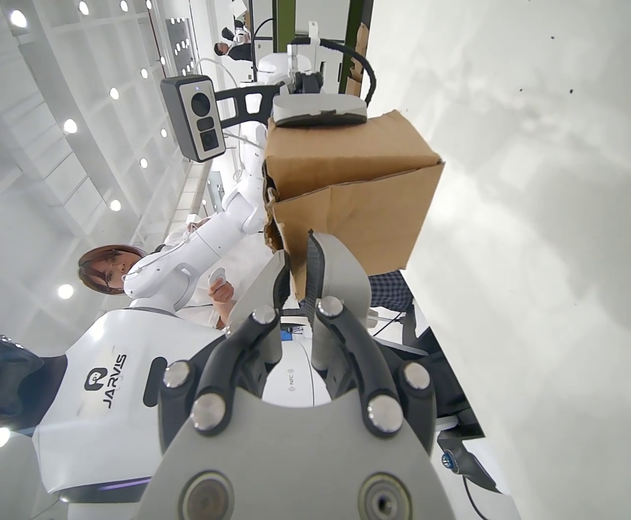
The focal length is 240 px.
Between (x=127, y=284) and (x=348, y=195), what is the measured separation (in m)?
0.572

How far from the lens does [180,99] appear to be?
177 mm

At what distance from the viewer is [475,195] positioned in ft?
0.891

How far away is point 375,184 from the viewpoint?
4.63 inches

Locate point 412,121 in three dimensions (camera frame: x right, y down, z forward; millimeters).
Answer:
(161, -200, 369)

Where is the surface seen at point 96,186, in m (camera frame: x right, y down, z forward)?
(-3.694, -1.019, 3.822)

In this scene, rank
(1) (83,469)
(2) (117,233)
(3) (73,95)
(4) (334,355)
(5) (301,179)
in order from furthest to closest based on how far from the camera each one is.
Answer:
(2) (117,233), (3) (73,95), (1) (83,469), (5) (301,179), (4) (334,355)

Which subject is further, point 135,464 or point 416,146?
point 135,464

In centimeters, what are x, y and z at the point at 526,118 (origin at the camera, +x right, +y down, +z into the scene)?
(19.7, -11.7, 20.1)

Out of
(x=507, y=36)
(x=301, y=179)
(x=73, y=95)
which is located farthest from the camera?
(x=73, y=95)

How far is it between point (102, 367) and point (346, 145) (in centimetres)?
43.7

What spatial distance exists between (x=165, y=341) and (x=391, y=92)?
0.584m

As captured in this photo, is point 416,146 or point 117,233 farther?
point 117,233

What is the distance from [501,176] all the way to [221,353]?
0.298 meters

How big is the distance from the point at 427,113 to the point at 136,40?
6.698m

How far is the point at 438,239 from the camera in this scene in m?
0.348

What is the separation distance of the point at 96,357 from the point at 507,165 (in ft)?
1.930

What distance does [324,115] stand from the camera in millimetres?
132

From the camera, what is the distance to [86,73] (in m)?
3.317

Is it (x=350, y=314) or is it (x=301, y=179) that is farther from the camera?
(x=301, y=179)

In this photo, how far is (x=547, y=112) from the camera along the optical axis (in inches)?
7.18

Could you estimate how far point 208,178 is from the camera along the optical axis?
6027mm

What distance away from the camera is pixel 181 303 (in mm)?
531
